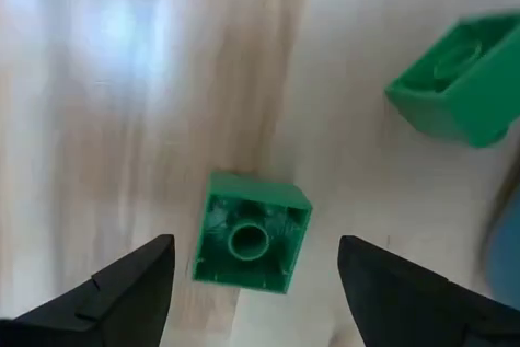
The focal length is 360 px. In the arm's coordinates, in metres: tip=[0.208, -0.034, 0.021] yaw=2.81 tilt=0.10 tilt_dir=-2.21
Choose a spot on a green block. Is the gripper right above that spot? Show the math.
Green block: pixel (494, 70)
Spot straight below the gripper: (259, 252)
Offset right in the image ≈ 0.055 m
Offset up in the image ≈ 0.053 m
Image right, in the arm's axes = (cos(yaw), sin(yaw)) = (cos(2.81), sin(2.81)) = (-0.946, 0.326)
Image up, in the arm's axes = (-sin(yaw), cos(yaw)) = (-0.326, -0.946)
Move = offset right × image right + offset up × image up = 0.055 × (-0.946, 0.326) + 0.053 × (-0.326, -0.946) = (-0.069, -0.032) m
Goal = tip + move = (0.208, -0.034) + (-0.069, -0.032) = (0.139, -0.066) m
Length of the move = √((-0.069)² + (-0.032)²) = 0.076 m
Lined up (within 0.02 m)? 0.076 ≥ 0.02, so no
